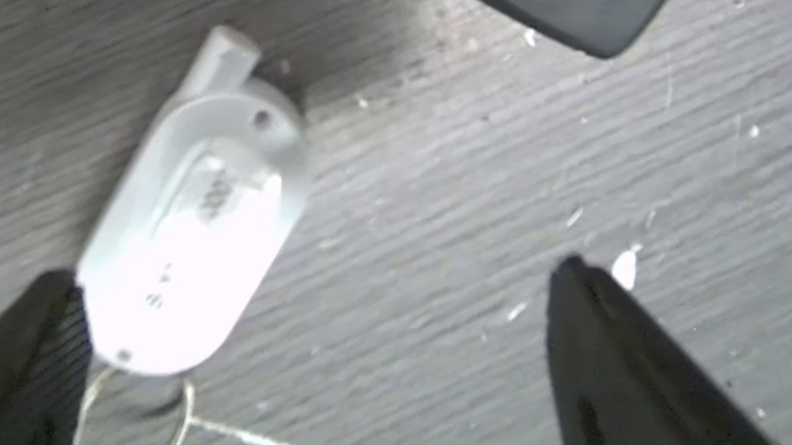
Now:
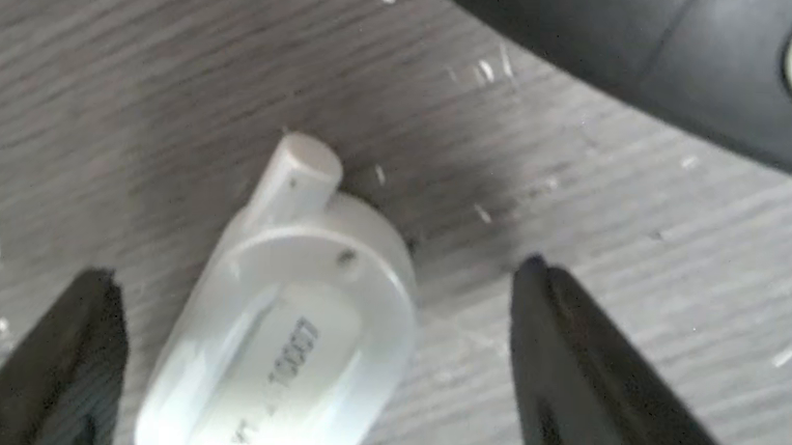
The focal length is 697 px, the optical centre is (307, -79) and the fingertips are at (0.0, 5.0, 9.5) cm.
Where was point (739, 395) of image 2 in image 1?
[544, 251]
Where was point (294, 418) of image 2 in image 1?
[209, 261]
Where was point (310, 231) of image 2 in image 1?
[234, 96]
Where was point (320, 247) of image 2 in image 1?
[241, 108]
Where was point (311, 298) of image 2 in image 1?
[231, 151]
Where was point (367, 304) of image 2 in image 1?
[273, 160]
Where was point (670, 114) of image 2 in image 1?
out of view
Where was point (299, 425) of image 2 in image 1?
[212, 268]
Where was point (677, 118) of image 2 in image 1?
out of view
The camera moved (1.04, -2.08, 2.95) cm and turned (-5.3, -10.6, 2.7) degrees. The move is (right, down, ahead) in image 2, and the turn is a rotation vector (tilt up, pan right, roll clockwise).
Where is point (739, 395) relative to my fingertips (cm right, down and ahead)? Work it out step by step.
In image 1: (544, 251)
Lens distortion: small
With the camera's turn undone = (544, 251) rotated by (5.3, 10.6, -2.7) degrees = (701, 184)
Shift in y = 184 − 395 = -211 px
Pixels from centre = 184 − (-79) = 263 px
Depth = (focal length × move down − pixels from centre × move ahead) / shift = (697 × (-2.08) − 263 × 2.95) / (-211) = (-1449.76 − 775.85) / (-211) = -2225.61 / (-211) = 10.5 cm
Right of the camera ≈ 6.5 cm
Down from the camera ≈ 6.7 cm
Offset = (right, down, depth) − fingertips = (6.5, 6.7, 10.5) − (0.0, 5.0, 9.5) = (6.5, 1.7, 1.0) cm
Between the fingers? no
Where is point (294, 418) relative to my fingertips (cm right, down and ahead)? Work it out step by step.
In image 1: (209, 261)
Lens distortion: small
With the camera's turn undone = (209, 261) rotated by (5.3, 10.6, -2.7) degrees = (354, 183)
Shift in y = 183 − 418 = -235 px
Pixels from centre = 183 − (-79) = 262 px
Depth = (focal length × move down − pixels from centre × move ahead) / shift = (697 × (-2.08) − 262 × 2.95) / (-235) = (-1449.76 − 772.9) / (-235) = -2222.66 / (-235) = 9.5 cm
Right of the camera ≈ -0.2 cm
Down from the camera ≈ 6.3 cm
Offset = (right, down, depth) − fingertips = (-0.2, 6.3, 9.5) − (0.0, 5.0, 9.5) = (-0.2, 1.3, 0.0) cm
Between the fingers? maybe
